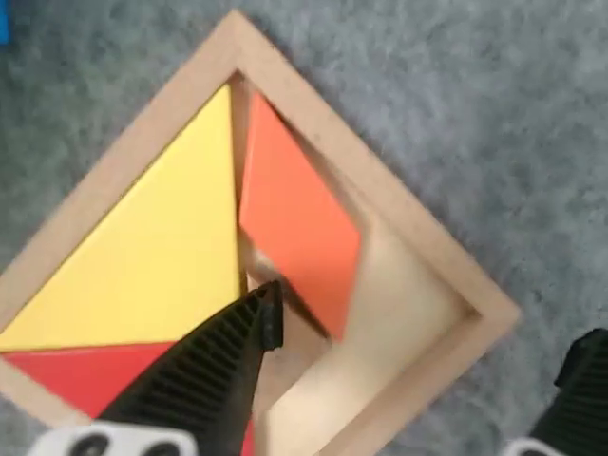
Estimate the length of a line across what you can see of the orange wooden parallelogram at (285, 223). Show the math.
Real size ≈ 2.6 cm
Endpoints: (255, 246), (330, 190)
Size in pixels = √((330 - 255)² + (246 - 190)²) = 94 px
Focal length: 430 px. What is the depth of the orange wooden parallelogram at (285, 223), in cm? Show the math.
Depth = focal length · real size / size in pixels = 430 · 2.6 / 94 = 11.9 cm
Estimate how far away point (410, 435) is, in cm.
15.1
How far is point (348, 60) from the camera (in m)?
0.118
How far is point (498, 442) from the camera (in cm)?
15.6
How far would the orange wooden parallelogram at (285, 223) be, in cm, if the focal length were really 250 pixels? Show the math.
Depth = focal length · real size / size in pixels = 250 · 2.6 / 94 = 6.9 cm
